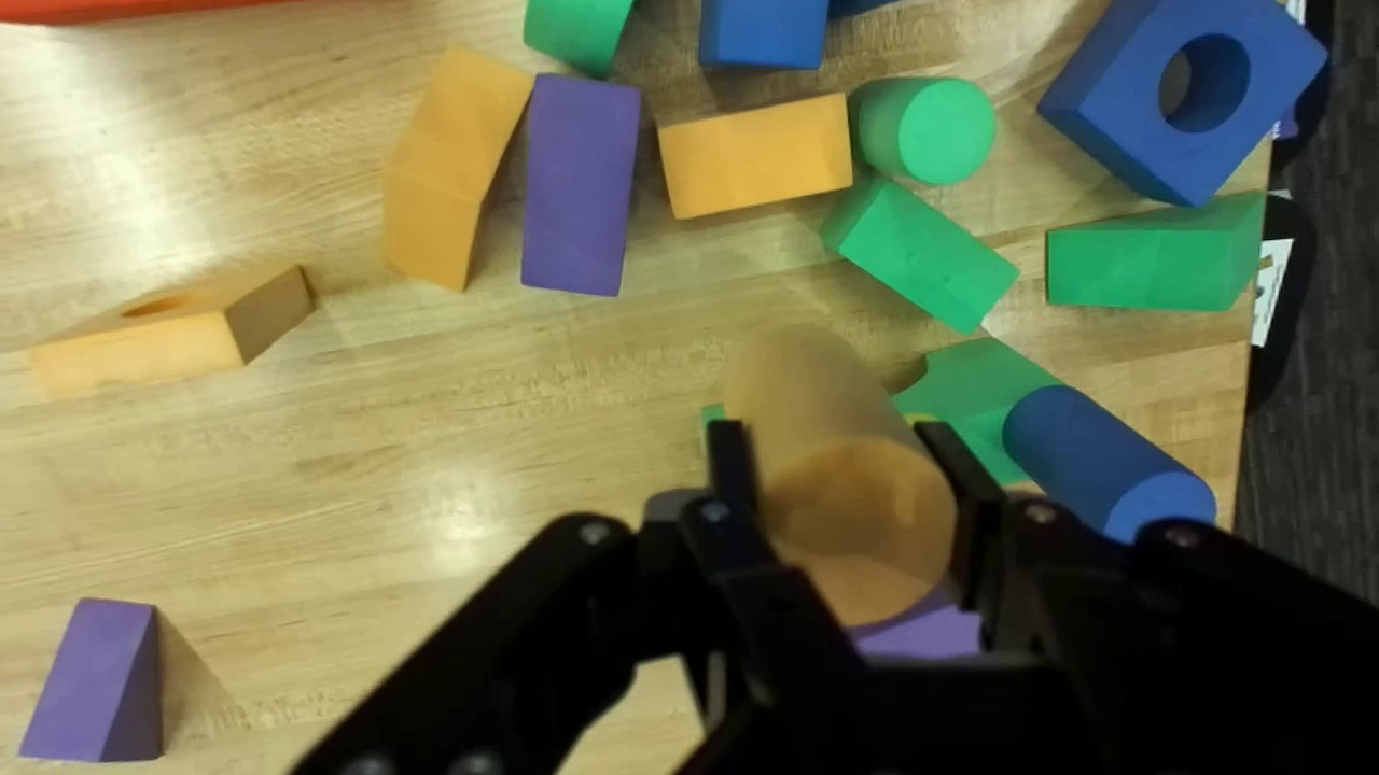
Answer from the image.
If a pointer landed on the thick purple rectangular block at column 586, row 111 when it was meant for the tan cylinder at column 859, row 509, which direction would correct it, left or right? Right
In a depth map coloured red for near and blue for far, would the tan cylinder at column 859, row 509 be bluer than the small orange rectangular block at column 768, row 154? No
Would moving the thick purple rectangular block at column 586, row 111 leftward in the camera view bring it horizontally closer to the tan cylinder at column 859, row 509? No
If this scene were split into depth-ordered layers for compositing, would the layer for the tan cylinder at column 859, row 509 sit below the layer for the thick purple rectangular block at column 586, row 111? No
